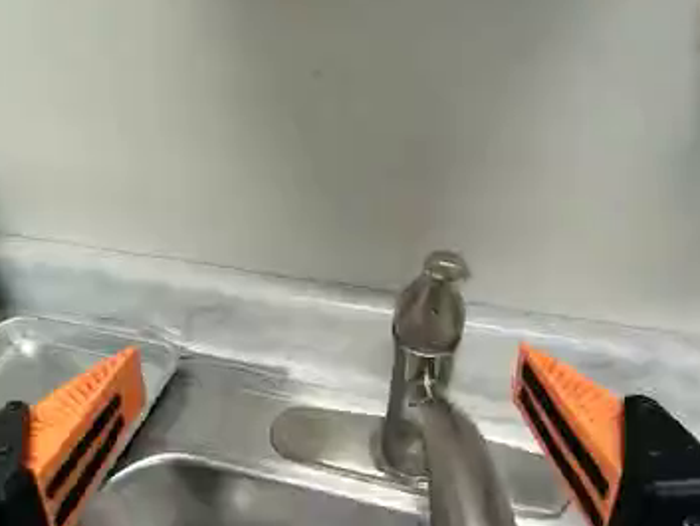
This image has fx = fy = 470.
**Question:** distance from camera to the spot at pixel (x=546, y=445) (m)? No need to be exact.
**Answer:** 0.16 m

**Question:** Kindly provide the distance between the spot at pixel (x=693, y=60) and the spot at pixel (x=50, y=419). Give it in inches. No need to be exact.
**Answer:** 14 in

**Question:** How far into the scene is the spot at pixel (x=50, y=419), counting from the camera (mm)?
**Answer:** 128 mm

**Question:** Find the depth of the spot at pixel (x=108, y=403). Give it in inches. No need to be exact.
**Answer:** 6 in

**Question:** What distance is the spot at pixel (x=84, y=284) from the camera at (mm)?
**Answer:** 487 mm

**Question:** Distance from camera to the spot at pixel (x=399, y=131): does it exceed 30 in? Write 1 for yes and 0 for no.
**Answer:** 0

